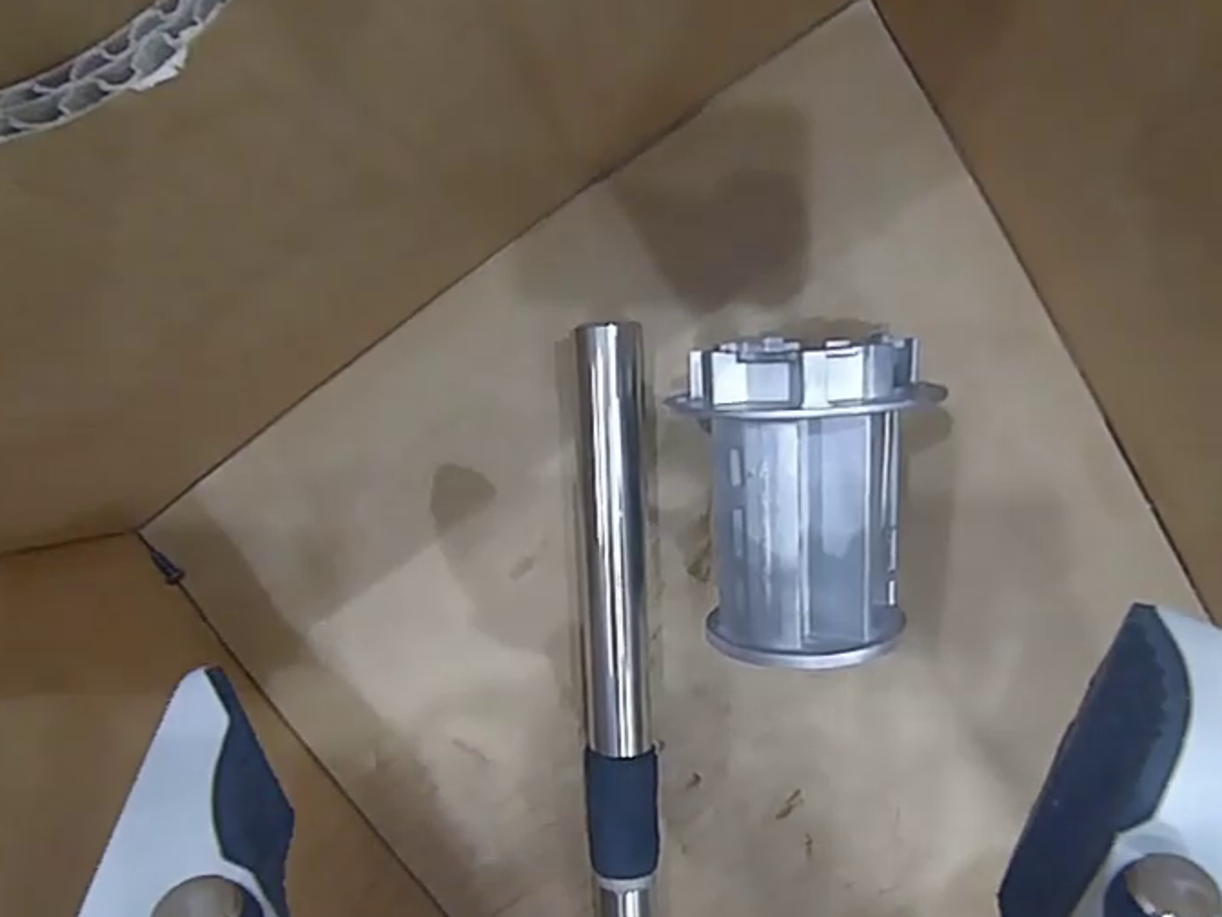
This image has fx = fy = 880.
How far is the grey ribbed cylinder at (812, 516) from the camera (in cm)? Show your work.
Real size ~ 6.7 cm
Edges: (804, 336), (820, 667)
Size in pixels = sqrt((820 - 804)**2 + (667 - 336)**2) = 331 px
Depth = focal length * real size / size in pixels = 880 * 6.7 / 331 = 17.8 cm
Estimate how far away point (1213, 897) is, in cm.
7.2
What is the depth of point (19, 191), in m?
0.089
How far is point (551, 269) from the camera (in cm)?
21.0
